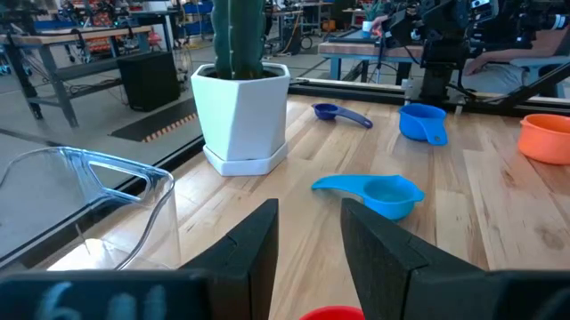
In an image editor, if I drag the light blue cup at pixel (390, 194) horizontally until it overlaps the gripper, which direction, right or left, do I drag?
left
With columns numbered from the left edge, is the column shift that would bring the light blue cup to the centre negative or positive?
negative
